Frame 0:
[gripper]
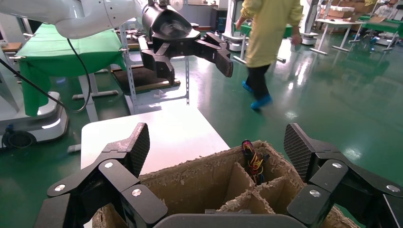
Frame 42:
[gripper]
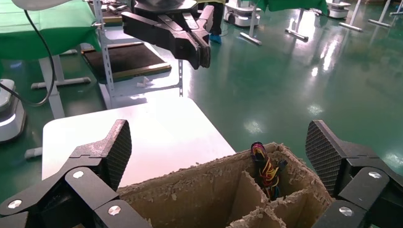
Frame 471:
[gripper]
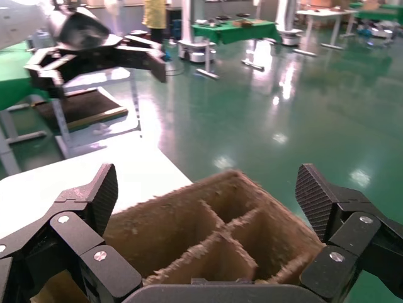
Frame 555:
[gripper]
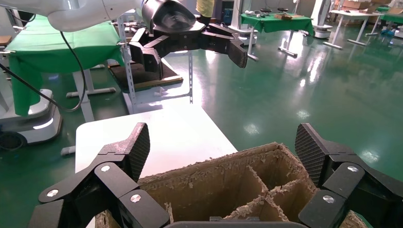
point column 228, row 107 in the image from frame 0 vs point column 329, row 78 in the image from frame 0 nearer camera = Point column 228, row 107 in the image from frame 0.
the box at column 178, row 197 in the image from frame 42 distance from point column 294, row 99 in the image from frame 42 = 8 feet.
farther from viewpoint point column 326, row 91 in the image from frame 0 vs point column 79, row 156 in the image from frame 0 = Point column 326, row 91 in the image from frame 0.
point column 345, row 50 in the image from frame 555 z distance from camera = 16 feet.
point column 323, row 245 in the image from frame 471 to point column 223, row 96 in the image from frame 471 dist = 11 feet.
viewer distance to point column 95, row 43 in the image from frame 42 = 5 feet.
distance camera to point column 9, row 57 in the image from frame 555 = 4 feet.
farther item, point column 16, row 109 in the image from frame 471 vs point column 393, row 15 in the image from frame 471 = Point column 393, row 15 in the image from frame 471.
